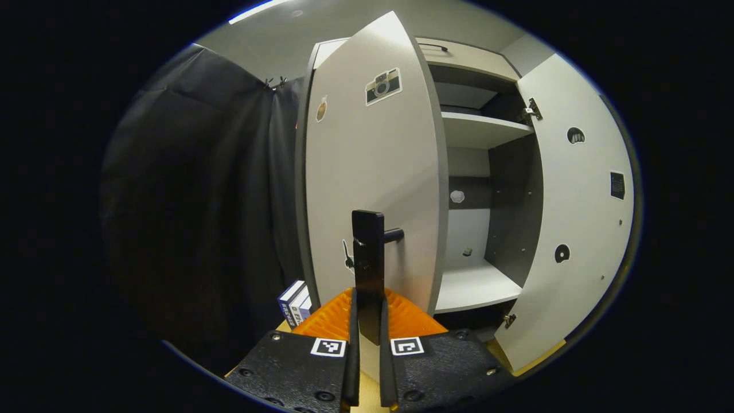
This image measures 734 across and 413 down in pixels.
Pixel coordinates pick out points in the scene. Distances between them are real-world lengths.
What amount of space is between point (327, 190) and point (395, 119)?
138mm

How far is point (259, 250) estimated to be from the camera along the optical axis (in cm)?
68.4

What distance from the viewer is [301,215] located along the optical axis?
30.0 centimetres

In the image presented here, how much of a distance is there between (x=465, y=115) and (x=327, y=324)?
1.306ft

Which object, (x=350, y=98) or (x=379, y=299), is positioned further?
(x=350, y=98)

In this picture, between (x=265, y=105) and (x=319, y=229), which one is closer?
(x=319, y=229)

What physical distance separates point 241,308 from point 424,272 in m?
0.797

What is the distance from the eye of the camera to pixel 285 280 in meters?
0.809

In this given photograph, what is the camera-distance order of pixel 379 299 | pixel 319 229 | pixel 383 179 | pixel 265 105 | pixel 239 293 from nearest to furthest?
pixel 379 299 → pixel 383 179 → pixel 319 229 → pixel 239 293 → pixel 265 105

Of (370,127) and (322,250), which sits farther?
(322,250)

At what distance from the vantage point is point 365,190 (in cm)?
17.0

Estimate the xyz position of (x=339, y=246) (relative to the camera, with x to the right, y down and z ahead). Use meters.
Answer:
(-0.036, 0.052, 0.224)

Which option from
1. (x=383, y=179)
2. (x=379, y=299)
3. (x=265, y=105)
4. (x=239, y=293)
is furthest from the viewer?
(x=265, y=105)

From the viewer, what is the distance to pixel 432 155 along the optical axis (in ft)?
0.352

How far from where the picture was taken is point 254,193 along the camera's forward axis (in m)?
0.675

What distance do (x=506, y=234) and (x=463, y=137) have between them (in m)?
0.332

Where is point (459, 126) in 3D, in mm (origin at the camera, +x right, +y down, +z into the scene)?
(194, -199, 314)

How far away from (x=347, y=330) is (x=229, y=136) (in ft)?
2.508

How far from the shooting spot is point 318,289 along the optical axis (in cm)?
31.5

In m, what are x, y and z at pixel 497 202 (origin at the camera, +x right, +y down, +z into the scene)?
(0.406, -0.025, 0.469)

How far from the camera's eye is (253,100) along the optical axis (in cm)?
58.4

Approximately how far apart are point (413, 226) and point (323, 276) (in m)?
0.215

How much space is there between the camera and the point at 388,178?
0.470 feet
